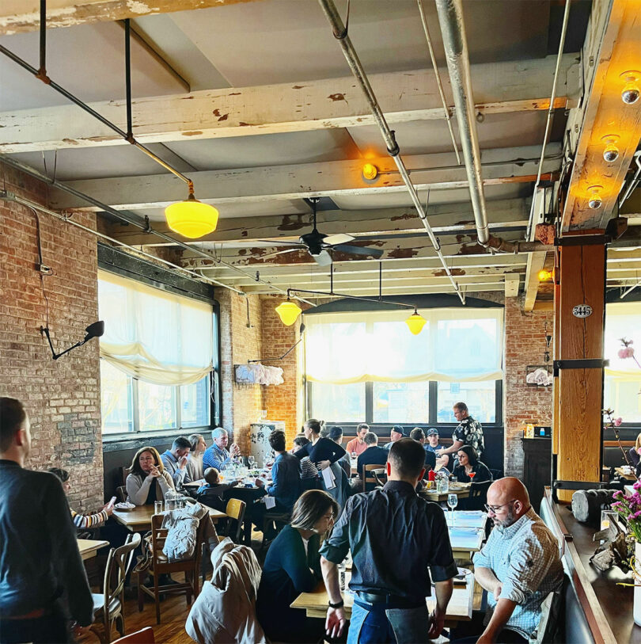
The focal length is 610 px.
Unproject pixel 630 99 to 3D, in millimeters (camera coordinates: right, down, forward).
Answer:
(1349, -968, 2654)

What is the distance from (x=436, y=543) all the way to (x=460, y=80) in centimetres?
205

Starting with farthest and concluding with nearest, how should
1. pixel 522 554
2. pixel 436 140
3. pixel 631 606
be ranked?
pixel 436 140
pixel 522 554
pixel 631 606

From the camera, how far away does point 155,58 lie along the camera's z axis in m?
3.62

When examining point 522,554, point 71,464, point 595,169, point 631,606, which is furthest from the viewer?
point 71,464

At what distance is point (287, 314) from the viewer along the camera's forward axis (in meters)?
8.50

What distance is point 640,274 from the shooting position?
1022 centimetres

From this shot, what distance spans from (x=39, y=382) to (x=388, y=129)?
12.9 ft

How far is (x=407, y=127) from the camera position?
4.64 m

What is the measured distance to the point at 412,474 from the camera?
2912 millimetres

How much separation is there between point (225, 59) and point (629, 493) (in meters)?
3.16

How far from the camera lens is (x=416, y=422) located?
12250 millimetres

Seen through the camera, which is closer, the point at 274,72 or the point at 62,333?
the point at 274,72

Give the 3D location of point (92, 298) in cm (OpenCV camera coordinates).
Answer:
(-241, -25, 645)

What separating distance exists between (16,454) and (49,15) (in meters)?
1.88

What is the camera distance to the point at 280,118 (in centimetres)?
388

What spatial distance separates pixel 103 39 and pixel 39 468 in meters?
3.77

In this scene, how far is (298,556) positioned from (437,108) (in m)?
2.76

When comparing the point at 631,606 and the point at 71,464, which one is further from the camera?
the point at 71,464

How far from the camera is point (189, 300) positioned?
9688 mm

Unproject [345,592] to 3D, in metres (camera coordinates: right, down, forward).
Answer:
(0.14, 1.53, 3.45)

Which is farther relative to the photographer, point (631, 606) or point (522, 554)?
point (522, 554)

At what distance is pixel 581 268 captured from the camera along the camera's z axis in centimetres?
449
